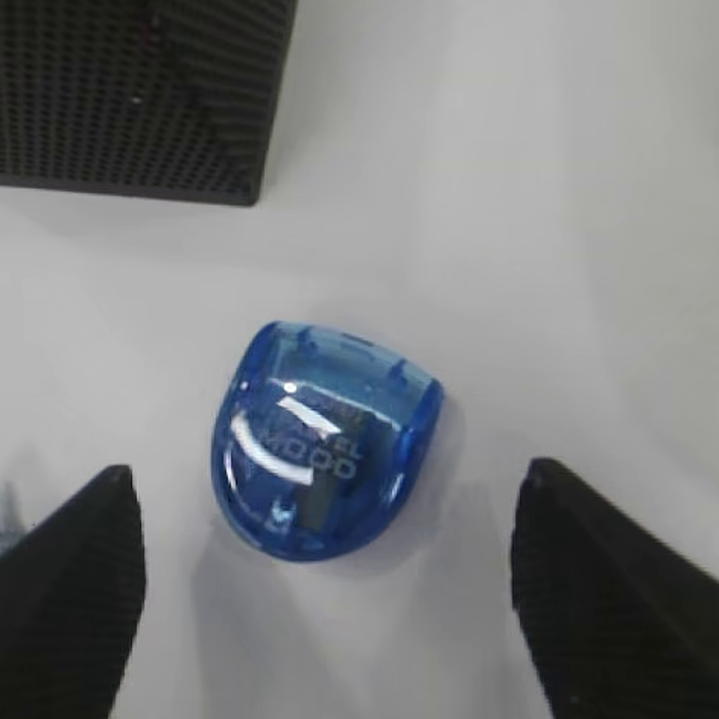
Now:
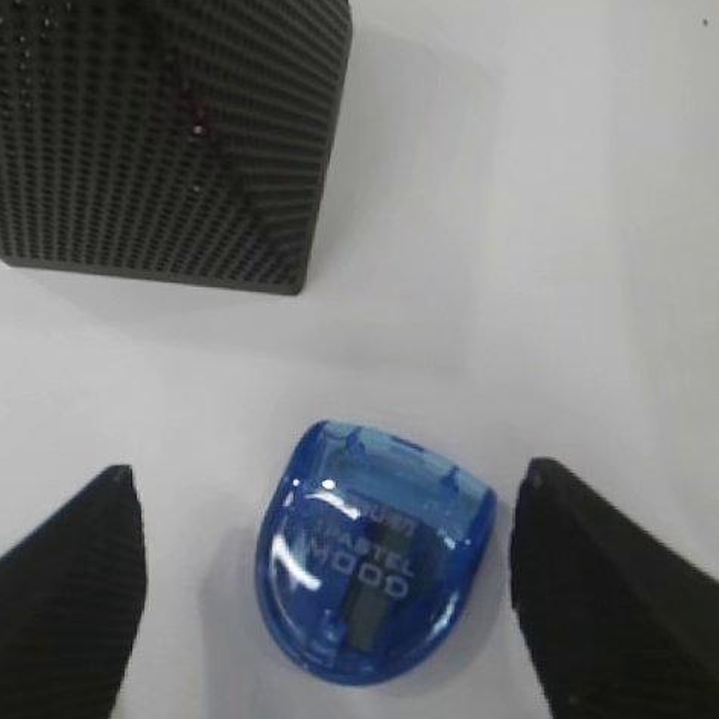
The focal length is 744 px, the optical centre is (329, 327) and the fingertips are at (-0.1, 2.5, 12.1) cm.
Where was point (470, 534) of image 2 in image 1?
[415, 420]
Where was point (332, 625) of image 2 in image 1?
[284, 508]
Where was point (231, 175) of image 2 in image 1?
[187, 86]
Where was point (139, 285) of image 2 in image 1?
[94, 198]
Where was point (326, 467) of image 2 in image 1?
[280, 366]
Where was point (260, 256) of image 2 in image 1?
[214, 164]
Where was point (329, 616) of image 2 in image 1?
[281, 500]
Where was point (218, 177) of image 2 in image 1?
[174, 88]
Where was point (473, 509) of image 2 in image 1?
[418, 398]
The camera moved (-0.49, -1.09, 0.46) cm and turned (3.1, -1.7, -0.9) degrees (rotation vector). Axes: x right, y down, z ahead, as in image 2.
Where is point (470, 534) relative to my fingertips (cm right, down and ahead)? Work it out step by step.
Match in image 1: (415, 420)
Lens distortion: small
With the camera's turn undone = (415, 420) rotated by (-3.1, 1.7, 0.9) degrees = (436, 463)
Shift in y = 463 - 534 = -71 px
Pixels from centre = 463 - 327 = 136 px
Depth = (focal length * move down - pixels from centre * move ahead) / shift = (744 * (-1.09) - 136 * 0.46) / (-71) = (-810.96 - 62.56) / (-71) = -873.52 / (-71) = 12.3 cm
Right of the camera = (x - centre x) * depth / focal length = (470 - 329) * 12.3 / 744 = 2.3 cm
Down from the camera = (y - centre y) * depth / focal length = (534 - 327) * 12.3 / 744 = 3.4 cm
Offset = (right, down, depth) - fingertips = (2.3, 3.4, 12.3) - (-0.1, 2.5, 12.1) = (2.4, 0.9, 0.2) cm
Between the fingers? maybe
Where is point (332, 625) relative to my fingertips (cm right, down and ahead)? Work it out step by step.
Match in image 1: (284, 508)
Lens distortion: small
With the camera's turn undone = (284, 508) rotated by (-3.1, 1.7, 0.9) degrees = (302, 550)
Shift in y = 550 - 625 = -75 px
Pixels from centre = 550 - 327 = 223 px
Depth = (focal length * move down - pixels from centre * move ahead) / shift = (744 * (-1.09) - 223 * 0.46) / (-75) = (-810.96 - 102.58) / (-75) = -913.54 / (-75) = 12.2 cm
Right of the camera = (x - centre x) * depth / focal length = (332 - 329) * 12.2 / 744 = 0.0 cm
Down from the camera = (y - centre y) * depth / focal length = (625 - 327) * 12.2 / 744 = 4.9 cm
Offset = (right, down, depth) - fingertips = (0.0, 4.9, 12.2) - (-0.1, 2.5, 12.1) = (0.1, 2.4, 0.1) cm
Between the fingers? no
